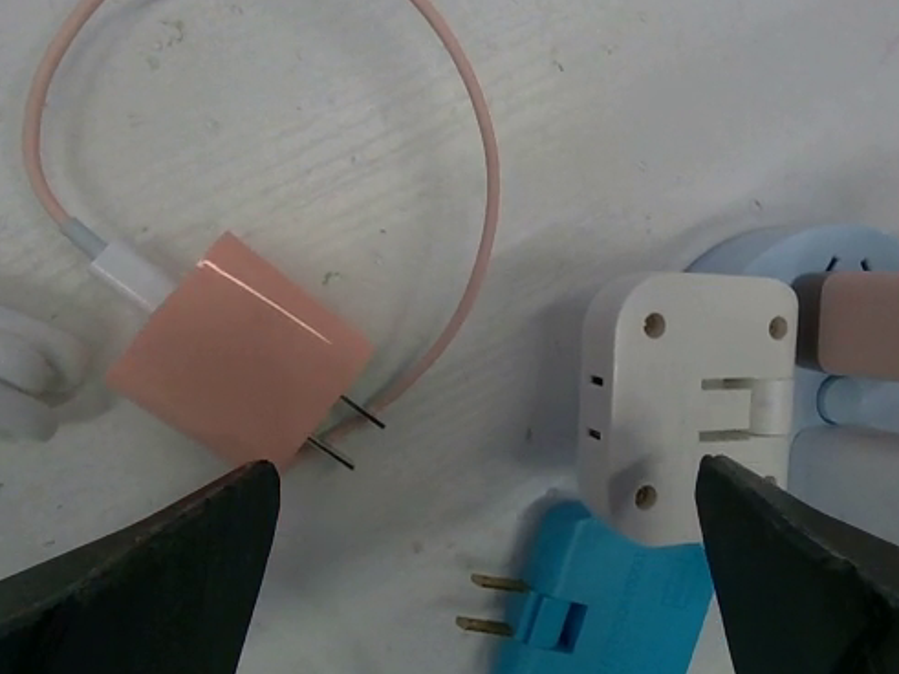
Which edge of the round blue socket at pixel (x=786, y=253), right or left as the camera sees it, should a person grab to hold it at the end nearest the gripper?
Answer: left
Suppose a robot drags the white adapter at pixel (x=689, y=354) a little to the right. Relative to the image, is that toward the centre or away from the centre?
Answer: away from the centre
